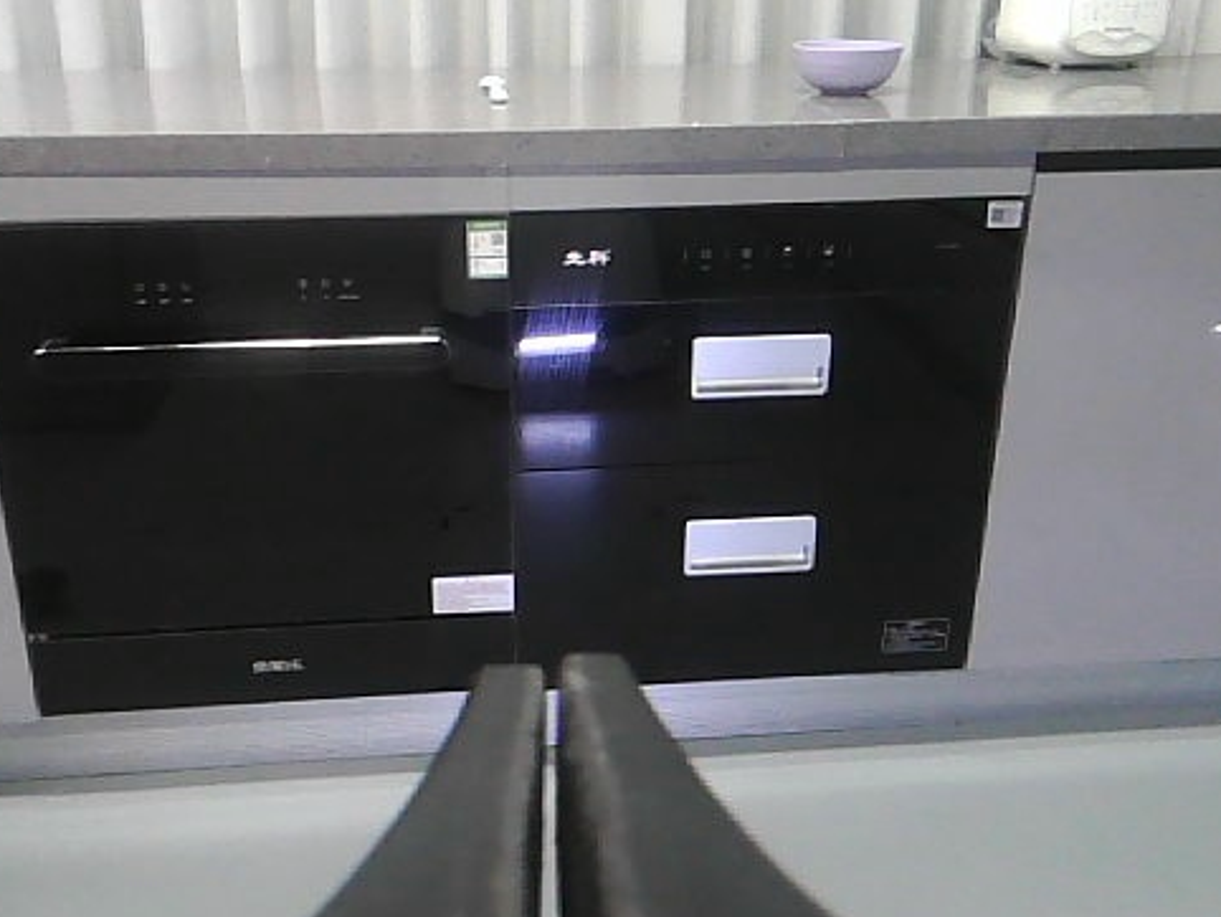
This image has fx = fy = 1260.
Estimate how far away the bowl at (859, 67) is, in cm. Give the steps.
Actual size: about 11.4 cm
Edge pixels: (799, 67), (895, 67)
Apparent size = 895 - 799 = 96 px
Distance from the camera = focal length * actual size / apparent size = 1260 * 11.4 / 96 = 149.6 cm
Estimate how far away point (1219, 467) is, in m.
1.569
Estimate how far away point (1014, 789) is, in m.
1.590
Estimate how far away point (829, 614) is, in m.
1.617
